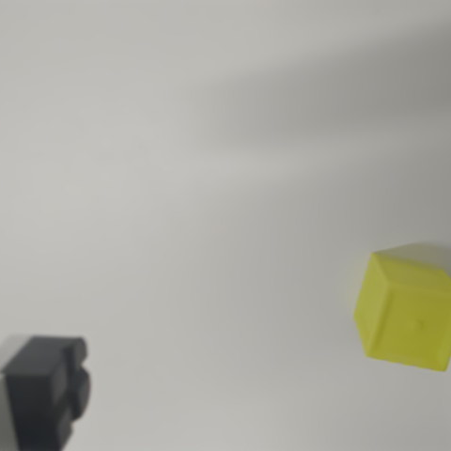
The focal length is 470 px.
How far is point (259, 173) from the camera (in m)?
0.328
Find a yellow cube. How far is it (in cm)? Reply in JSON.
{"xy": [412, 307], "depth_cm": 29.7}
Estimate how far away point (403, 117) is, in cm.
31.6
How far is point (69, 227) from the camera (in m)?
0.341
